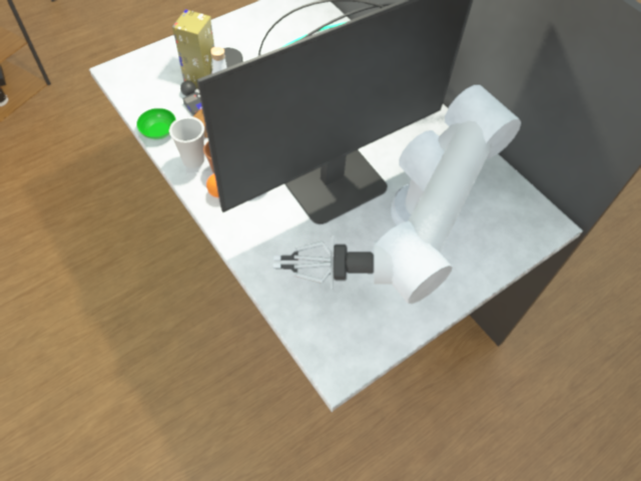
What distance separates the bowl at (x=155, y=122) from the camera? Answer in a sentence. Seen from the camera, the bowl at (x=155, y=122) lies at a depth of 1.54 m.
how far the cup at (x=190, y=148) from the bowl at (x=155, y=122)
Answer in a sentence. Between the cup at (x=190, y=148) and the bowl at (x=155, y=122), the distance is 0.21 m.
How far does the box at (x=194, y=45) lie from the point of view of this shot? Answer in a sentence. The camera is separated from the box at (x=194, y=45) by 1.48 m.
What's the front-to-back distance from the monitor at (x=329, y=105) to the cup at (x=190, y=148), relative to the camera? Answer in a sentence. From the camera, the cup at (x=190, y=148) is more distant than the monitor at (x=329, y=105) by 0.20 m.
is the camera less than 0.67 m away from the point at (x=590, y=46) No
